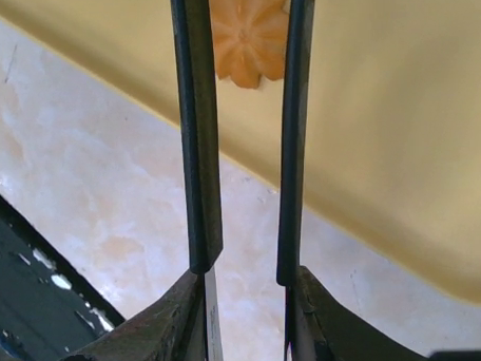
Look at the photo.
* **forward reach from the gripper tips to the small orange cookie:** 9.6 cm
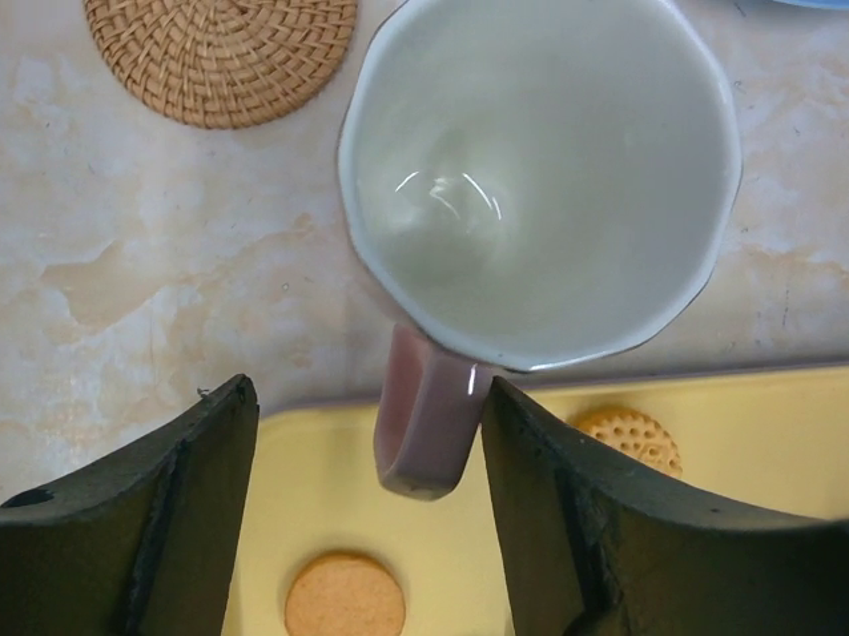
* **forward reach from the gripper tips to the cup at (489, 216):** 9.4 cm
